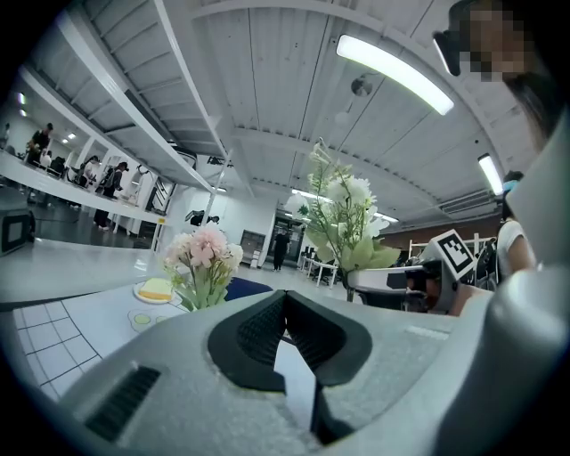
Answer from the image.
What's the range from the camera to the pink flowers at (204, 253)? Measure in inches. Maybe 8.1 inches.
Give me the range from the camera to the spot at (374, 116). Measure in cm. 130.3 centimetres.
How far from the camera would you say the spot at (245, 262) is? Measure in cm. 453.5 centimetres, roughly.
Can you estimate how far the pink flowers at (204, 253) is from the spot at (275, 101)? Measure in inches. About 86.8 inches apart.
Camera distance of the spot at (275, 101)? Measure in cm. About 150.6 centimetres.
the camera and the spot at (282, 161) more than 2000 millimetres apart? yes
